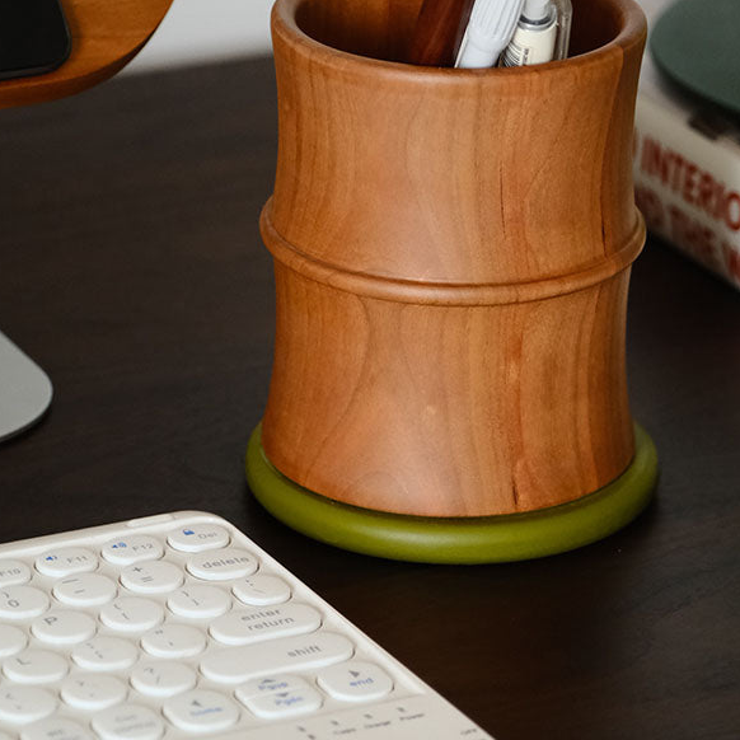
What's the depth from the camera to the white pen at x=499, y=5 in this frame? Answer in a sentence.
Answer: The camera is separated from the white pen at x=499, y=5 by 19.0 inches.
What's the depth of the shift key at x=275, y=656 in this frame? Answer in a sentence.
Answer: The camera is separated from the shift key at x=275, y=656 by 17.6 inches.
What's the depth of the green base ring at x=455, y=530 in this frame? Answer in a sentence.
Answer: The camera is separated from the green base ring at x=455, y=530 by 19.6 inches.
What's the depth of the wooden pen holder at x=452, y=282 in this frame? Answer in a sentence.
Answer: The camera is separated from the wooden pen holder at x=452, y=282 by 18.9 inches.
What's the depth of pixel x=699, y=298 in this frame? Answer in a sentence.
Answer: The camera is separated from pixel x=699, y=298 by 25.1 inches.
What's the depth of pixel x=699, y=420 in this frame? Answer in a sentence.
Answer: The camera is separated from pixel x=699, y=420 by 22.6 inches.
